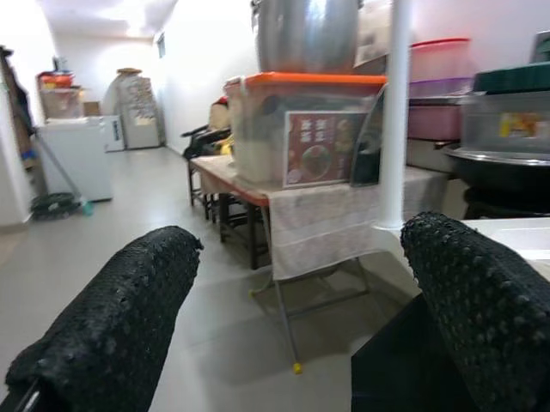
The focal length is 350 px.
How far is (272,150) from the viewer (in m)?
0.89

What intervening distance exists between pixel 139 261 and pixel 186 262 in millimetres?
20

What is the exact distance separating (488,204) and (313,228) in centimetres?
42.5

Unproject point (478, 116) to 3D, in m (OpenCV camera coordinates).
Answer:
(0.495, -0.219, 0.878)

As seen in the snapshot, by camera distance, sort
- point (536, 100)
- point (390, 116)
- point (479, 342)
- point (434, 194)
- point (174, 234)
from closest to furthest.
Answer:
point (479, 342) < point (174, 234) < point (390, 116) < point (536, 100) < point (434, 194)

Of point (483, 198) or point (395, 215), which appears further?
point (483, 198)

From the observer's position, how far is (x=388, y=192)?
1.891ft

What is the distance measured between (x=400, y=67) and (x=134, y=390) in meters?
0.58

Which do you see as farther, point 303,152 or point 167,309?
point 303,152

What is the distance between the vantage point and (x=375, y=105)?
2.992 feet

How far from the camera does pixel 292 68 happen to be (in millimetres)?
913

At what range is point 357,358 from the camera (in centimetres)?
48.8

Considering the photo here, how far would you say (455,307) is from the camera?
0.244 feet

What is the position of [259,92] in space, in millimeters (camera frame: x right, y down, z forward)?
(-49, -270, 851)

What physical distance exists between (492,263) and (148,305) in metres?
0.07

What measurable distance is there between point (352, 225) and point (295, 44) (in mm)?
496

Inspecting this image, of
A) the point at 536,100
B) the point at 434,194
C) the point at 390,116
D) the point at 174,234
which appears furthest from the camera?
the point at 434,194

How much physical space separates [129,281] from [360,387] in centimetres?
50.4

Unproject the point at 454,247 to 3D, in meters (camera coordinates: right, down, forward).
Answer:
(0.039, 0.010, 0.078)

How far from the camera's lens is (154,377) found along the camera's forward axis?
7.3cm

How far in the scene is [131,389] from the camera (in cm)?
6.3

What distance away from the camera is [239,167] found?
3.447 feet
